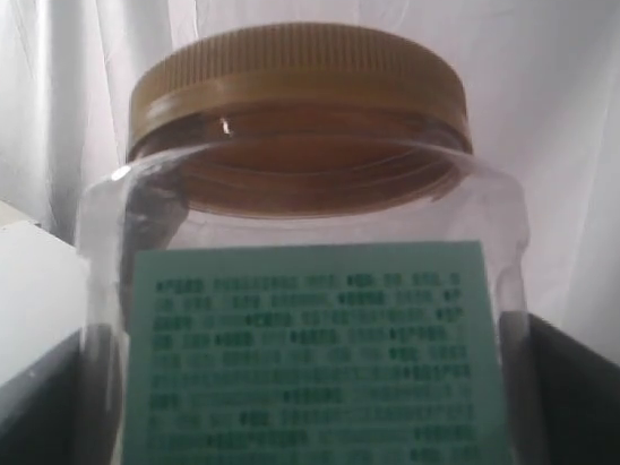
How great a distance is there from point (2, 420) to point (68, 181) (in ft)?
3.72

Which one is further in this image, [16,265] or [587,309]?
[16,265]

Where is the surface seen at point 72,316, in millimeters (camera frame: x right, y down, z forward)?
(-341, 120, 803)

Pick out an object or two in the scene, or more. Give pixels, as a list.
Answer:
- yellow-lidded clear jar (298, 306)

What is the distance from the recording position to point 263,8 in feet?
2.20

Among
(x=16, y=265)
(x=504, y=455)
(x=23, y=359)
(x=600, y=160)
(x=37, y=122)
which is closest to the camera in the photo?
(x=504, y=455)

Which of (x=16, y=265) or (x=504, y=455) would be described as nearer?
(x=504, y=455)

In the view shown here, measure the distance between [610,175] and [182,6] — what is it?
0.58 meters

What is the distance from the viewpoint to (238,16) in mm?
702

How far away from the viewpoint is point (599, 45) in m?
0.47

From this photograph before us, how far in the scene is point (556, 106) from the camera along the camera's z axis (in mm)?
506

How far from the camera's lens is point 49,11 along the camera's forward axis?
987 mm

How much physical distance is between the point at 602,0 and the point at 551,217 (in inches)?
7.64

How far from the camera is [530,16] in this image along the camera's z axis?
19.36 inches

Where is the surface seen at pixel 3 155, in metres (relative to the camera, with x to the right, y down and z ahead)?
(-0.699, -0.176, 1.262)

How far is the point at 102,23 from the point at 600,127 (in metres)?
0.76

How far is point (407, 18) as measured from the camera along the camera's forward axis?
0.56 metres

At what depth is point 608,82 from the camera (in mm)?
475
